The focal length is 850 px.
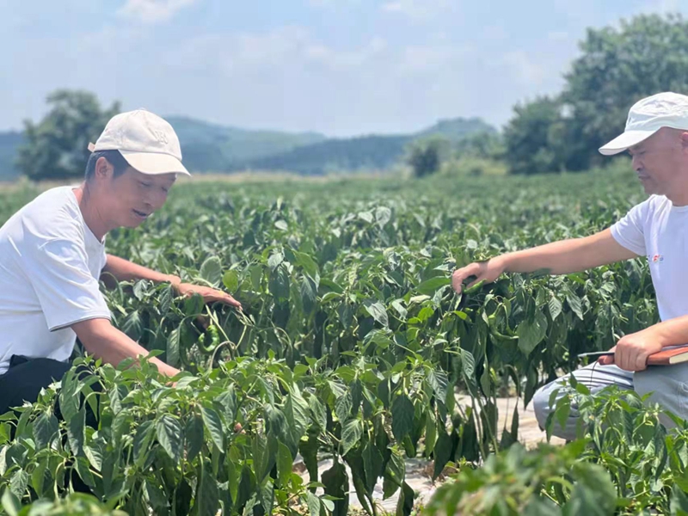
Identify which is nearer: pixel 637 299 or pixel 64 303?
pixel 64 303

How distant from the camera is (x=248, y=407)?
7.80 feet

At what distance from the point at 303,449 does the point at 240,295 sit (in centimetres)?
100

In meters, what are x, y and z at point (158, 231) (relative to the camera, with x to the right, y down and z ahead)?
(-1.67, -0.24, 7.61)

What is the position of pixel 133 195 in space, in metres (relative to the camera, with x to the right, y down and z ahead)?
(-0.80, -0.24, 3.21)

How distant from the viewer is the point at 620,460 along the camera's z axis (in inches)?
82.1

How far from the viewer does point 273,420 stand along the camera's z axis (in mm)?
2242

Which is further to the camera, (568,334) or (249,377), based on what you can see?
(568,334)

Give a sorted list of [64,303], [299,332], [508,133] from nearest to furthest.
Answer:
1. [64,303]
2. [299,332]
3. [508,133]

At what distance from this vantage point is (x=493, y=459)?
1343 millimetres

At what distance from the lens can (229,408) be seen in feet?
7.15

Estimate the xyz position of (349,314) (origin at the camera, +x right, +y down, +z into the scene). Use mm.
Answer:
(21, 215, 3223)

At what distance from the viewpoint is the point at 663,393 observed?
9.41 feet

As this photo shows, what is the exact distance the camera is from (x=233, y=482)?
227 cm

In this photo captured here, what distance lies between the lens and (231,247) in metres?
4.88

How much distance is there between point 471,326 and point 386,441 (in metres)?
0.76

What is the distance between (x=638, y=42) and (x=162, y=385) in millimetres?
73267

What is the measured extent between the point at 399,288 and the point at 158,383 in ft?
4.62

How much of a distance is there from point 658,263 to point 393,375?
1.30 metres

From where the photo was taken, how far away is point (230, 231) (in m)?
5.81

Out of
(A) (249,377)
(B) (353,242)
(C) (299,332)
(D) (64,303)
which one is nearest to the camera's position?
(A) (249,377)

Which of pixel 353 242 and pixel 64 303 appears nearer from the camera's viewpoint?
pixel 64 303

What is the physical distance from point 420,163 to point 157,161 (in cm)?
6986
